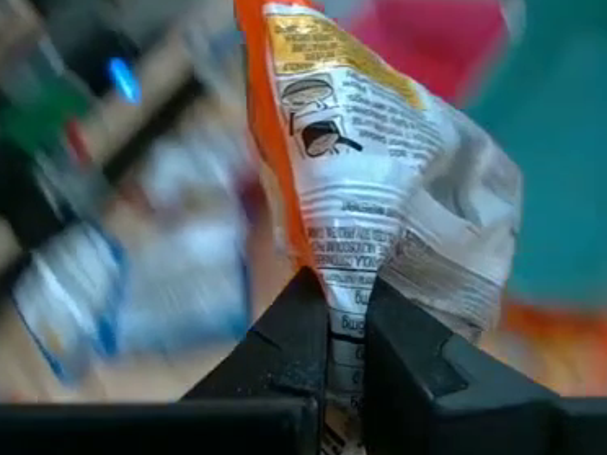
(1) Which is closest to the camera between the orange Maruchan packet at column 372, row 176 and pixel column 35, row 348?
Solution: The orange Maruchan packet at column 372, row 176
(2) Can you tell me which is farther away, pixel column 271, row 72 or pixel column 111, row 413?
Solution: Pixel column 271, row 72
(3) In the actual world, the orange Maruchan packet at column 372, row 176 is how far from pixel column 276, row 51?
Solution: Approximately 3.1 cm
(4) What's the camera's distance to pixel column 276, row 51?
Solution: Approximately 10.1 cm
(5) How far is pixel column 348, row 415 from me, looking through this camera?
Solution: Approximately 9.2 cm
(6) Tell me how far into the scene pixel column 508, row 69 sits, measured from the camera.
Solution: Approximately 36.2 cm
